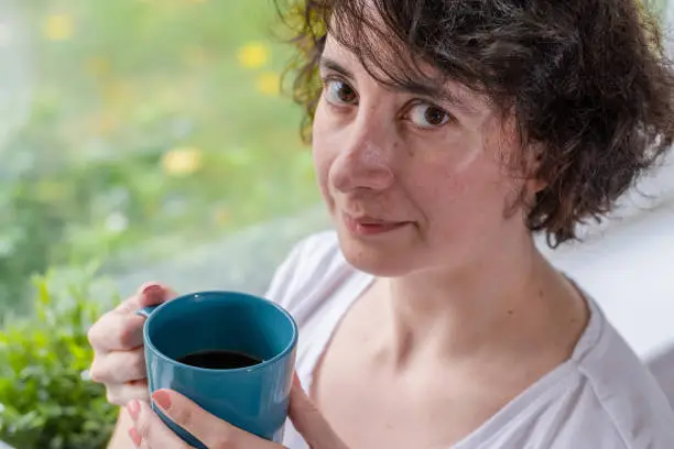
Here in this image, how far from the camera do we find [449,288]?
3.34 ft

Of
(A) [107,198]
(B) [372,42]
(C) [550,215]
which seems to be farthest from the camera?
(A) [107,198]

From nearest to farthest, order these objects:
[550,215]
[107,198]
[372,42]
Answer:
1. [372,42]
2. [550,215]
3. [107,198]

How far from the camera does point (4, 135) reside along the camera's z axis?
128 cm

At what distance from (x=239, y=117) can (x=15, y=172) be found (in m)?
0.36

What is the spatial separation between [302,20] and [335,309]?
1.18 ft

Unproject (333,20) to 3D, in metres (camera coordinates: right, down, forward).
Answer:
(0.00, -0.20, 0.88)

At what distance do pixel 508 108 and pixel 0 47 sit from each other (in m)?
0.70

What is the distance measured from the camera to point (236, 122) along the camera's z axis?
4.91 ft

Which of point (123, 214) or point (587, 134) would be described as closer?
point (587, 134)

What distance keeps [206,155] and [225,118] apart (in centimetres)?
7

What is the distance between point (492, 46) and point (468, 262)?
0.26 metres

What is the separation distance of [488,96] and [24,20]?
0.67 metres

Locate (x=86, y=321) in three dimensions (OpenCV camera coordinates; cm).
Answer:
(-33, 13, 123)

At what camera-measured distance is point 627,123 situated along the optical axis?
3.05 feet

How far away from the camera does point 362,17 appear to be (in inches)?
33.0

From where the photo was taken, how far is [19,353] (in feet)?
3.81

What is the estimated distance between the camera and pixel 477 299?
1017 mm

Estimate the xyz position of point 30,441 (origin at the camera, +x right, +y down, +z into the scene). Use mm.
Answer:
(-373, 265, 1126)

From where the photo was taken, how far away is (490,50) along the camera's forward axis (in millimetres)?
794

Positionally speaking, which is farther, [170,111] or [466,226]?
[170,111]

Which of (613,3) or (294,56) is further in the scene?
(294,56)

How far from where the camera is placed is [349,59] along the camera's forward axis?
0.86 metres
